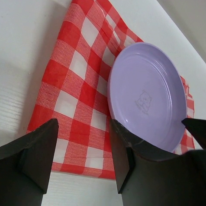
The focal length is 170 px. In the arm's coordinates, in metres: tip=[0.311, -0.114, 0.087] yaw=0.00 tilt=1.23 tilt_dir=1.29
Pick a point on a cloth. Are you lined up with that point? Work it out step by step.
Cloth: at (78, 84)
Going straight down, the gripper lands at: (46, 130)
Offset right in the picture ≈ 0.028 m
Offset up in the picture ≈ 0.058 m
Picture right, in the arm's axes = (cos(yaw), sin(yaw)) = (cos(0.00), sin(0.00)) = (1.000, 0.000)
Picture up, in the arm's axes = (-sin(yaw), cos(yaw)) = (0.000, 1.000)
Move = offset right × picture right + offset up × picture up = 0.028 × (1.000, 0.000) + 0.058 × (0.000, 1.000) = (0.028, 0.058) m
New position = tip + move = (0.311, -0.114) + (0.028, 0.058) = (0.339, -0.056) m
Length of the move = √(0.028² + 0.058²) = 0.064 m
Lined up (within 0.02 m)? 0.064 ≥ 0.02, so no
